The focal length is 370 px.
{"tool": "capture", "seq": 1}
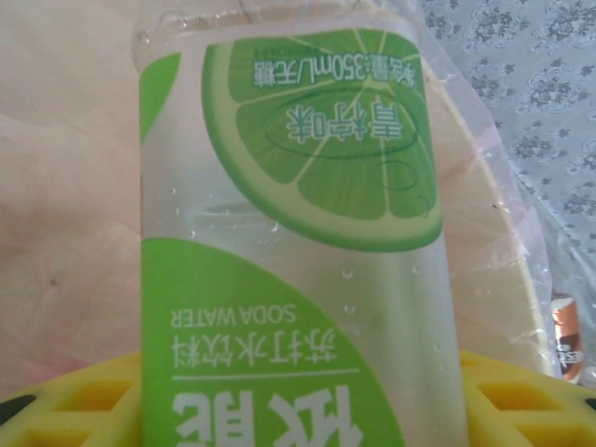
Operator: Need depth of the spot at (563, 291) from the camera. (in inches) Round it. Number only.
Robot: 21
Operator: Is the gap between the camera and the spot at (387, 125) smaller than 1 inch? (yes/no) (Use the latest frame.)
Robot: No.
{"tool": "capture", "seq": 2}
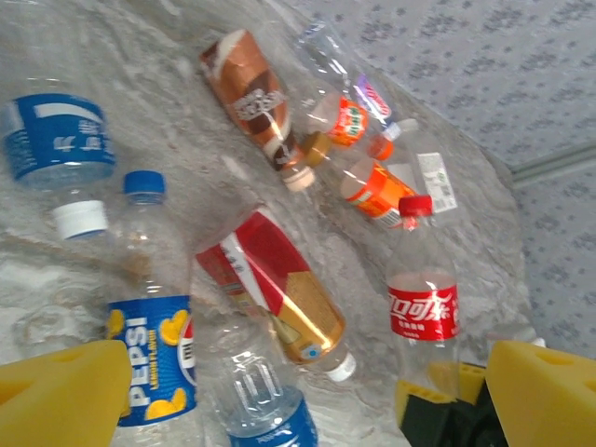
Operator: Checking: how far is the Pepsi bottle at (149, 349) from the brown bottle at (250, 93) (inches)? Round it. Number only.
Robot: 9
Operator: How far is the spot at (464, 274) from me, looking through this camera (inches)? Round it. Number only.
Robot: 24
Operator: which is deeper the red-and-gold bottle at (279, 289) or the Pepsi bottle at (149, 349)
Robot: red-and-gold bottle
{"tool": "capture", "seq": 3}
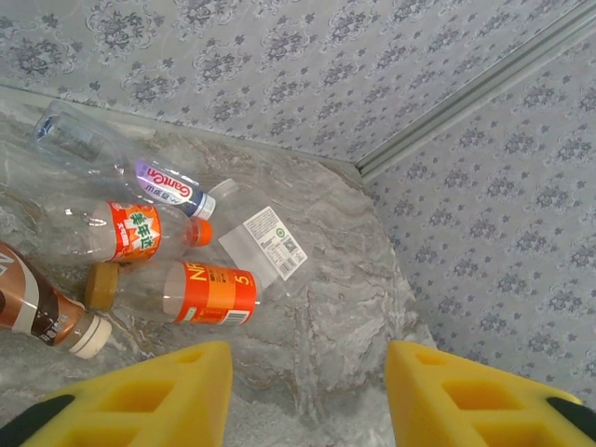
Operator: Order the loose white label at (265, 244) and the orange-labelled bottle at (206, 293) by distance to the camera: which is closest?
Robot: orange-labelled bottle
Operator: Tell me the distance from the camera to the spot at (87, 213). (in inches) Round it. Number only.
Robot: 12
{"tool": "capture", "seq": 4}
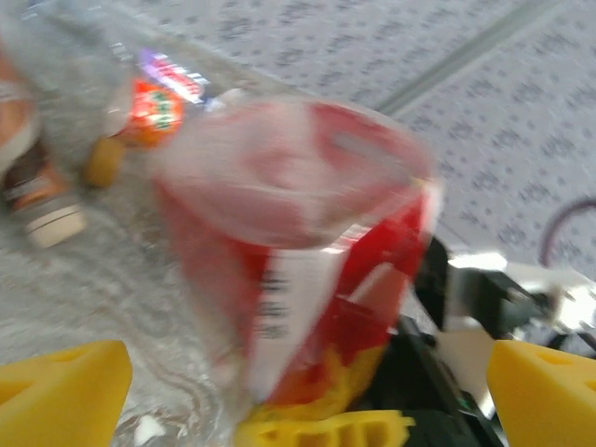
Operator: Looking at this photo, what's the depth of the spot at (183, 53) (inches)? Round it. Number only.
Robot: 18
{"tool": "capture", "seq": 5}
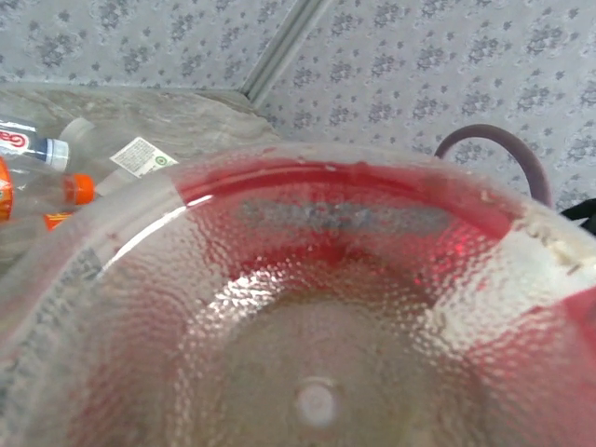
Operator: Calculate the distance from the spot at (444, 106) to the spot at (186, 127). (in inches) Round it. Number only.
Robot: 18
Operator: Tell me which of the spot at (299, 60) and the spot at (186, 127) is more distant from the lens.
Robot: spot at (299, 60)
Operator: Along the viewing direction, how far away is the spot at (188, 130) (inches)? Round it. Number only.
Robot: 23
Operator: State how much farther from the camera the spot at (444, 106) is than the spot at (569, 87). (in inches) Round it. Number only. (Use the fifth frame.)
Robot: 4
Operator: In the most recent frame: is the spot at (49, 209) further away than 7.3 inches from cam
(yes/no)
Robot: Yes.
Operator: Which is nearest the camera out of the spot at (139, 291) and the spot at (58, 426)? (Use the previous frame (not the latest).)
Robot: spot at (58, 426)
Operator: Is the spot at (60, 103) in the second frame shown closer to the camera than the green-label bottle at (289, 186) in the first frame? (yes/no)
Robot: No.
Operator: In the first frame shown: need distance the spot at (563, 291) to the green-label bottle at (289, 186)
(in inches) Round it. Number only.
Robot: 24
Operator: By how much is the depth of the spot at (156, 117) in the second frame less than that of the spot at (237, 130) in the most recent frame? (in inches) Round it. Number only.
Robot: 13
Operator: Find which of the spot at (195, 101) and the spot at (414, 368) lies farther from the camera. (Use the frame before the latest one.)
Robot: spot at (195, 101)
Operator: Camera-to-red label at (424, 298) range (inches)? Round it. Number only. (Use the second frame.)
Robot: 12
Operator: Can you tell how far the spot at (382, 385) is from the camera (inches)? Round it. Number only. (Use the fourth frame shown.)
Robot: 7
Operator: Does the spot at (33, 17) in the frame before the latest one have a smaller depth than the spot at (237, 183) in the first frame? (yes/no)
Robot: No.
